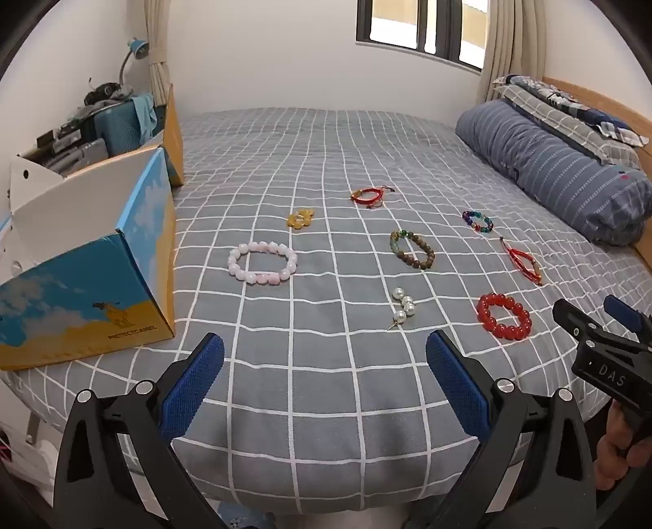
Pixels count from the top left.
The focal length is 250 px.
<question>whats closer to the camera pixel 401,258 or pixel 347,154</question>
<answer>pixel 401,258</answer>
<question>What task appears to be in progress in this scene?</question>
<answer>Picking up jewellery and accessories, possibly to put them away.</answer>
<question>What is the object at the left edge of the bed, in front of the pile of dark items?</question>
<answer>It is an open cardboard box with a colourful printed exterior.</answer>
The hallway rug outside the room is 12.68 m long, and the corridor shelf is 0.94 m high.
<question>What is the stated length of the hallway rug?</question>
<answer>The hallway rug is stated to be 12.68 m long.</answer>
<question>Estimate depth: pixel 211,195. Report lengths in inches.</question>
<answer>15.5 inches</answer>
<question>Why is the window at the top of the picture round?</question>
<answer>The window is not round; it has straight edges and a dark frame.</answer>
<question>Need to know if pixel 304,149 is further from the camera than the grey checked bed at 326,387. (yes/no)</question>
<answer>yes</answer>
